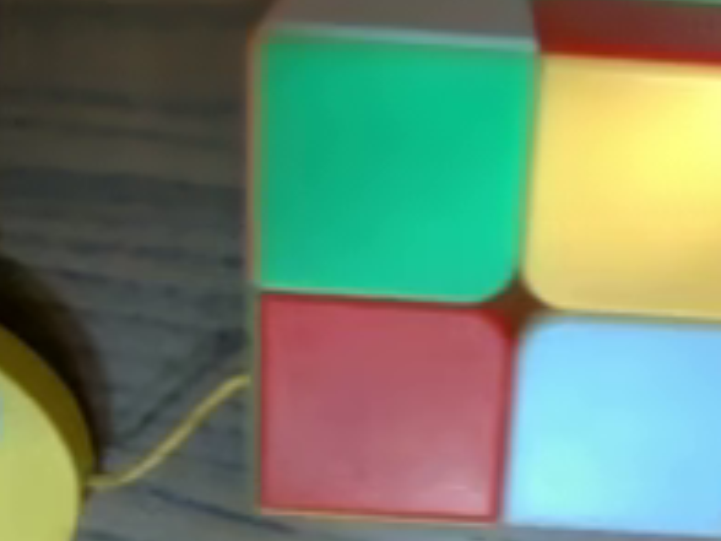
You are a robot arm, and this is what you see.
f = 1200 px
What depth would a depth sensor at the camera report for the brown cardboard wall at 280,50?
I'd need a view that shows the brown cardboard wall, and this one doesn't.

Need depth of the colour cube at 527,237 from the camera.
The camera is 10.6 centimeters from the colour cube at 527,237.

